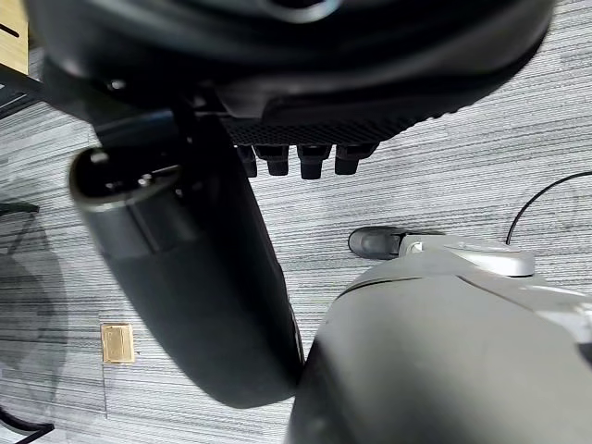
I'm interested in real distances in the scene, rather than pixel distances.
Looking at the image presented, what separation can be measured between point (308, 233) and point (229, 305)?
1.916ft

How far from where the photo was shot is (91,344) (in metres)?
0.85

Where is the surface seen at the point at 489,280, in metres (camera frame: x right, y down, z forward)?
(0.090, 0.023, 0.128)

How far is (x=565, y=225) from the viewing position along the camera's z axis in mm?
515

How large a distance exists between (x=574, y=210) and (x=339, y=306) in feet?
2.09

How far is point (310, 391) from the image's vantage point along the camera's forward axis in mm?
86

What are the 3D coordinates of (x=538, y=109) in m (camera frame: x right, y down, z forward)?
(0.467, -0.233, 0.530)

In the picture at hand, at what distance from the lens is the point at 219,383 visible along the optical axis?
0.305 ft

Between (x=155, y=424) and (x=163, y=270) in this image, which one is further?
(x=155, y=424)

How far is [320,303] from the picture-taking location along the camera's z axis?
64.3 centimetres

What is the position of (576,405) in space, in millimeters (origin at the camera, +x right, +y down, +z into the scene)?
(73, 45, 70)

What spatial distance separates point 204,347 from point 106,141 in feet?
0.19

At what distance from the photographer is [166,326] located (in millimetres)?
78

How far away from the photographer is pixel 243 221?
0.226ft

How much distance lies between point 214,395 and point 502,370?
0.09 meters

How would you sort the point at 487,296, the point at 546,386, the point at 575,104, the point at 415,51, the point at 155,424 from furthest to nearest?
1. the point at 155,424
2. the point at 575,104
3. the point at 487,296
4. the point at 546,386
5. the point at 415,51

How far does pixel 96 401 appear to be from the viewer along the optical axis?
838 millimetres

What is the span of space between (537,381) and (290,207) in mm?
605

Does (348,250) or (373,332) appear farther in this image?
(348,250)

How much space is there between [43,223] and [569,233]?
142.8 centimetres

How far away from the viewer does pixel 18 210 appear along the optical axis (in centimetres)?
99.3

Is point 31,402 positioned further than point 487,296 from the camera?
Yes

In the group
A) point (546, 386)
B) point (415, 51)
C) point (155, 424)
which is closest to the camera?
point (415, 51)
